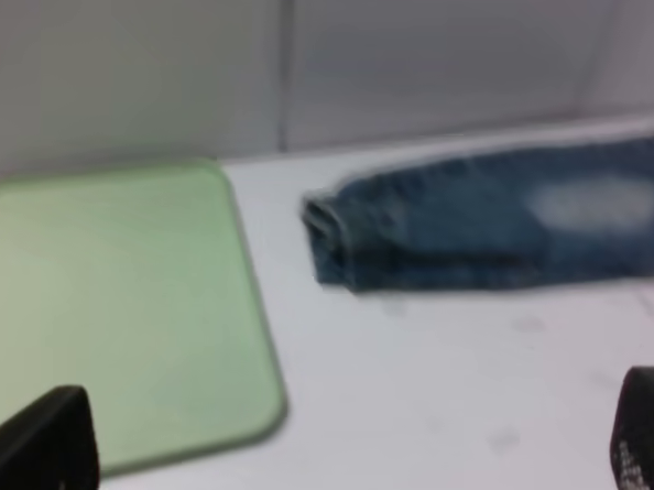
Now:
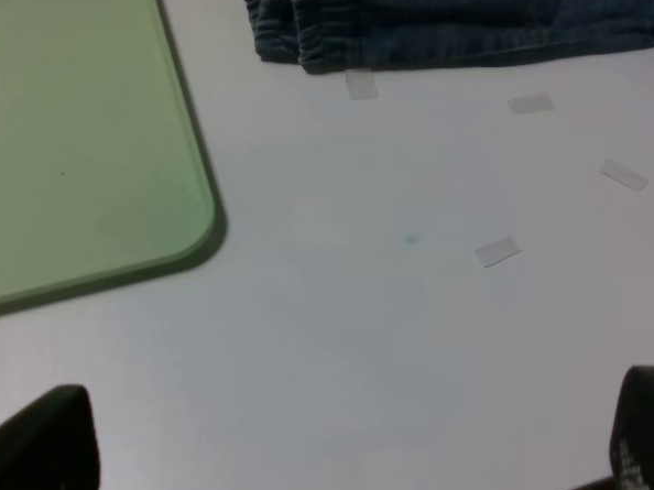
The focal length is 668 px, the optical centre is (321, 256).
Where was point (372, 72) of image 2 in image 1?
[403, 296]
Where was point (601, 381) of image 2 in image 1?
out of view
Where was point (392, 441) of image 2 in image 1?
out of view
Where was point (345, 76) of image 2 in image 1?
[382, 299]
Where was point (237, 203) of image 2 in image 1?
[299, 394]
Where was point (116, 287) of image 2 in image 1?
[204, 459]
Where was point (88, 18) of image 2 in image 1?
[190, 249]
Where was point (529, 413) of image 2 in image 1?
out of view
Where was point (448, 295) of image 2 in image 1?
[467, 477]
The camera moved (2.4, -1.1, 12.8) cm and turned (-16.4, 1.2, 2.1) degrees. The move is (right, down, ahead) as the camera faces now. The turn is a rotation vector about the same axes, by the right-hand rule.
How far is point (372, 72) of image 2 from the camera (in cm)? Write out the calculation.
Match in image 1: (403, 296)
Lens distortion: small
With the camera's turn undone = (403, 296) rotated by (16.4, -1.2, -2.1) degrees = (388, 99)
Shift in y = 99 - 72 = 27 px
Pixels from centre = 99 - 256 = -157 px
Depth = (focal length · move down - pixels from centre · move ahead) / shift = (668 · (-1.1) - (-157) · 12.8) / 27 = (-734.8 - (-2009.6)) / 27 = 1274.8 / 27 = 47.2 cm
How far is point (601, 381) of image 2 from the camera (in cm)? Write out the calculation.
Match in image 1: out of view, so can't triangulate
Depth ≈ 37.1 cm
